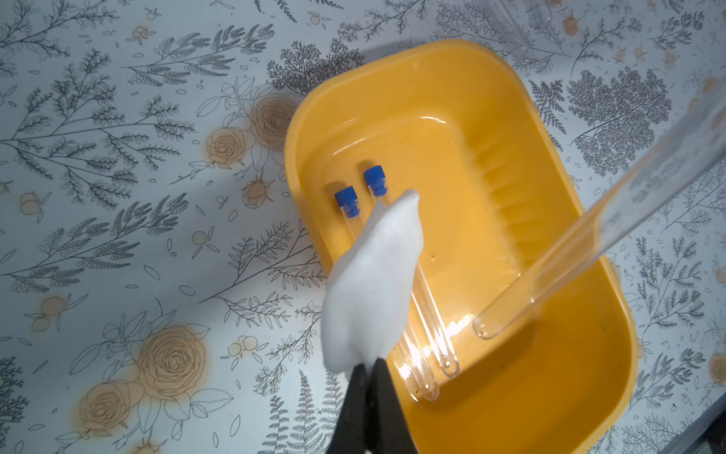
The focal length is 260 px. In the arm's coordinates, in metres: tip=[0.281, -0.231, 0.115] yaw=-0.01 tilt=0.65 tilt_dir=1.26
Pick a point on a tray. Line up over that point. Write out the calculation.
Tray: pixel (490, 78)
Spot straight below the gripper: (337, 318)
Gap right in the picture ≈ 0.093 m
Gap up in the picture ≈ 0.153 m
Picture right, in the arm's axes = (cos(yaw), sin(yaw)) = (cos(-0.01), sin(-0.01)) = (1.000, -0.010)
Picture up, in the arm's axes = (-sin(yaw), cos(yaw)) = (0.010, 1.000)
Move = gap right * picture right + gap up * picture up = 0.093 * (1.000, -0.010) + 0.153 * (0.010, 1.000) = (0.095, 0.152) m
Goal = tip + move = (0.281, -0.231) + (0.095, 0.152) = (0.376, -0.079) m
Length of the move = sqrt(0.095^2 + 0.152^2) = 0.179 m
Already lined up (within 0.02 m)? 0.179 >= 0.02, so no
